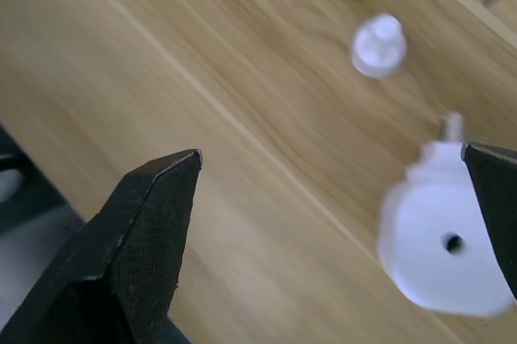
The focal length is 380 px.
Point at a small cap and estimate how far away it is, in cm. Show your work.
Location: (380, 46)
Edge pixels: (352, 45), (406, 45)
Size in pixels = 406 - 352 = 54 px
Physical size ≈ 2.8 cm
Distance = focal length × physical size / size in pixels = 380 × 2.8 / 54 = 19.7 cm
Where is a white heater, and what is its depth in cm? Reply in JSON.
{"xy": [443, 241], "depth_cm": 16.3}
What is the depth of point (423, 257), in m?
0.16
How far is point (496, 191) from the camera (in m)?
0.09
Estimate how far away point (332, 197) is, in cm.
20.3
